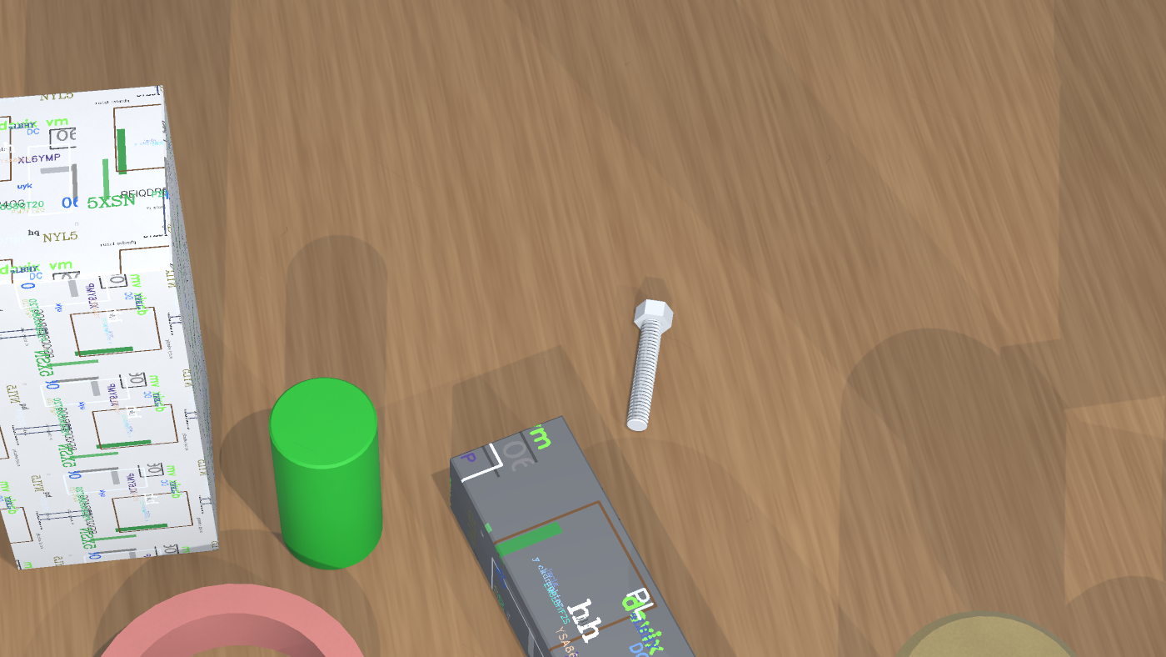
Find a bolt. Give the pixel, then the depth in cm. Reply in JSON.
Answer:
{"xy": [646, 361], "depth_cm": 95.4}

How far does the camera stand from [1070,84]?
1052 mm

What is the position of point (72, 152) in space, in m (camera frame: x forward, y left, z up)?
(0.792, 0.159, 0.055)

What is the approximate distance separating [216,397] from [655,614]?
0.197 meters

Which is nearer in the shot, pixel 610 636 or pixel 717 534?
pixel 610 636

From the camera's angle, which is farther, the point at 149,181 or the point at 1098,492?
the point at 1098,492

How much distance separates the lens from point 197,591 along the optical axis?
0.876 meters

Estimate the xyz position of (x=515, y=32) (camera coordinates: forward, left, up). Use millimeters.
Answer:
(1056, 28, 124)

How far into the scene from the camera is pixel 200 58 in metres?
1.042

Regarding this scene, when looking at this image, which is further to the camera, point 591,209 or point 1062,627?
point 591,209

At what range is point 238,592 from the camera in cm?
87.6

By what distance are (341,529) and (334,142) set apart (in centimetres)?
19.8

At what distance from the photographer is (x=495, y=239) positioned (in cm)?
99.6

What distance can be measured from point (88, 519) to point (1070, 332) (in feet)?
1.247

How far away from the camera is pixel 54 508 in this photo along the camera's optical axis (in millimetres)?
873

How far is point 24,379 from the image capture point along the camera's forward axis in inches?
31.76

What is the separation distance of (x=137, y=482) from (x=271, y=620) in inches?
2.61

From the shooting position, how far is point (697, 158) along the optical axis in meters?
1.022
